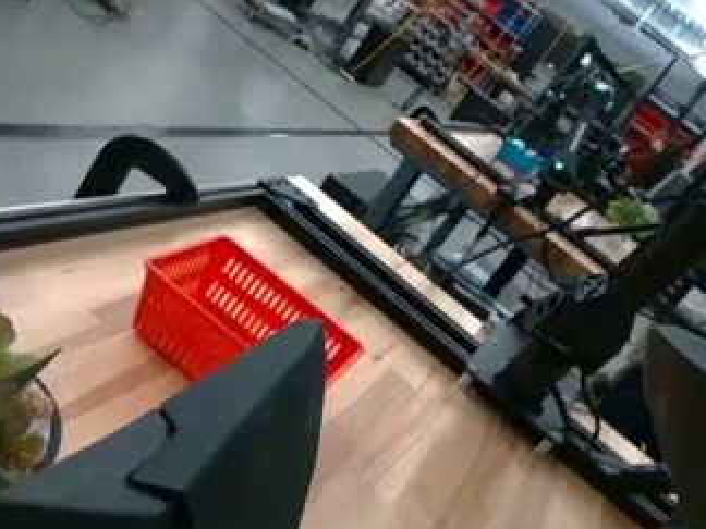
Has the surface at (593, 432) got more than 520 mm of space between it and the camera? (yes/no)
yes
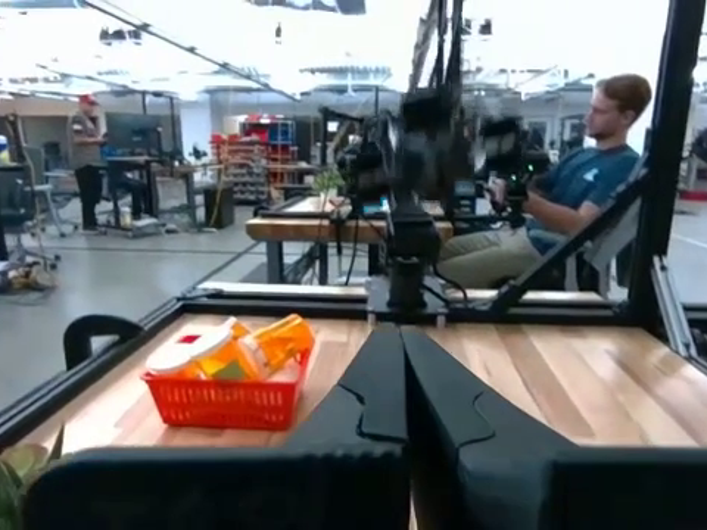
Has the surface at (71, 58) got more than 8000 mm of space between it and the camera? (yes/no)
no
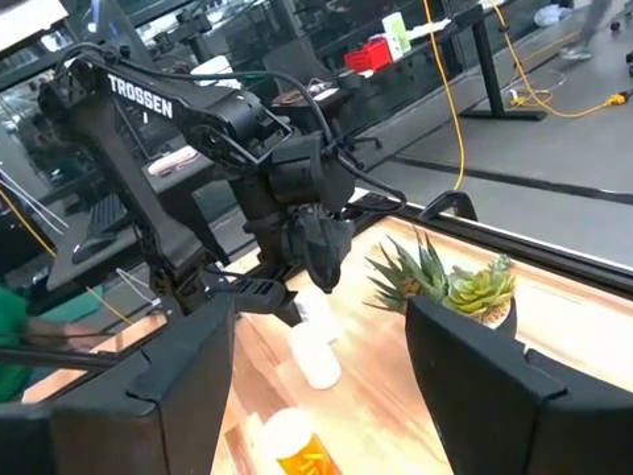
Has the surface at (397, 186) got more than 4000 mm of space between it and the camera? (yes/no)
no
